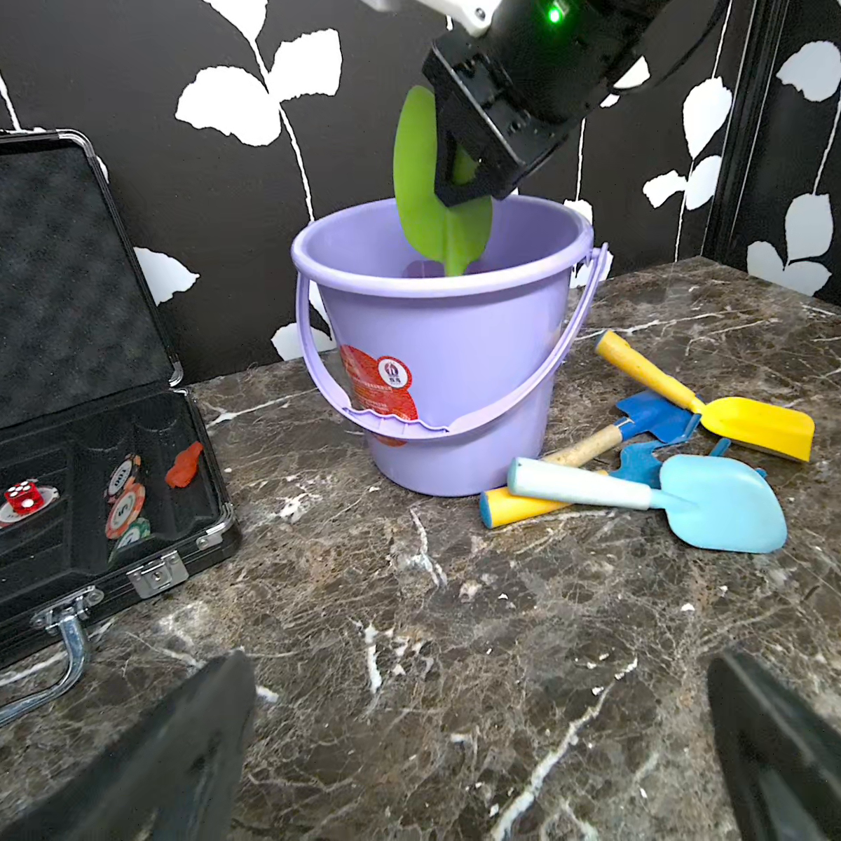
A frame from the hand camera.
If you listed the objects in the order a Hebrew reader scans a line, which comes last, the yellow scoop seen at (756, 427) or the lime spade seen at (427, 181)?
Answer: the lime spade
Held up as a printed transparency and seen from its reverse side, which side of the red die seen at (21, 495) would the yellow scoop seen at (756, 427) be on, right or left?
Answer: left
Turning the camera which way, left or right, would succeed in moving the red die seen at (21, 495) toward the centre of the frame?
Answer: left
